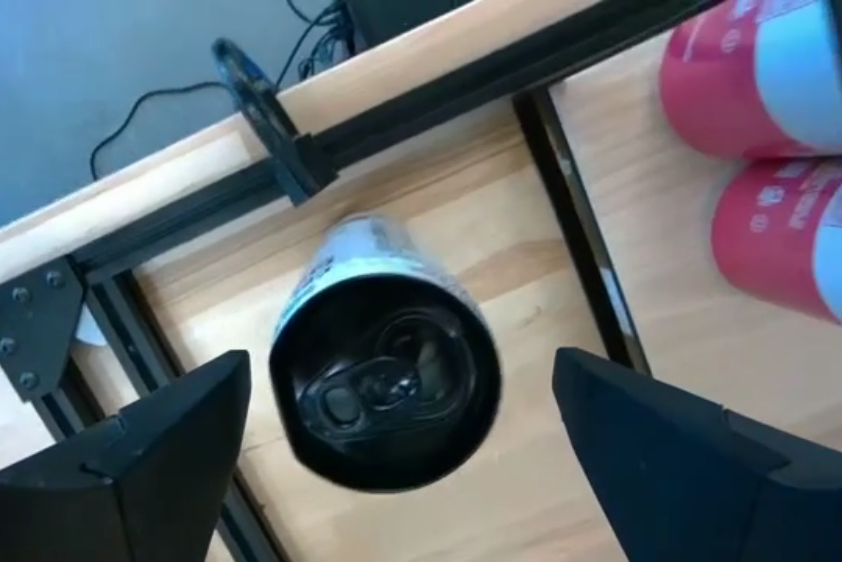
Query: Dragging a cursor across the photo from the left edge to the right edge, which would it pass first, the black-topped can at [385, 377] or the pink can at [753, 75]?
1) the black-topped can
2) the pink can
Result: 1
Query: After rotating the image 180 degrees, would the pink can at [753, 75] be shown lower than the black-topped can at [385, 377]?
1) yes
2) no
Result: 1
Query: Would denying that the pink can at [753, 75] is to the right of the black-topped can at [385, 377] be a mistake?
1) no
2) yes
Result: 2
